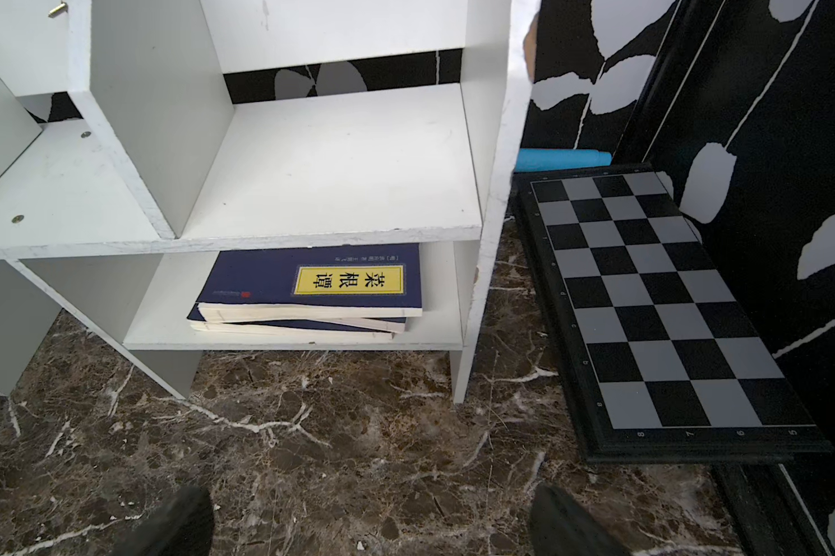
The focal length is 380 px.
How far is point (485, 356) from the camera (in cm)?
43.0
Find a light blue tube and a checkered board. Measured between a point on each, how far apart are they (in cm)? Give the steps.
Light blue tube: at (536, 158), depth: about 58.8 cm
Checkered board: at (682, 392), depth: about 34.4 cm
Gap across the image: about 27.7 cm
Depth gap = 58.8 - 34.4 = 24.4 cm
Distance = sqrt(gap across the image^2 + depth gap^2) = sqrt(27.7^2 + 24.4^2) = 36.9 cm
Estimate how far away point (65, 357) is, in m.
0.496
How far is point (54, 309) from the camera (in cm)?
53.8
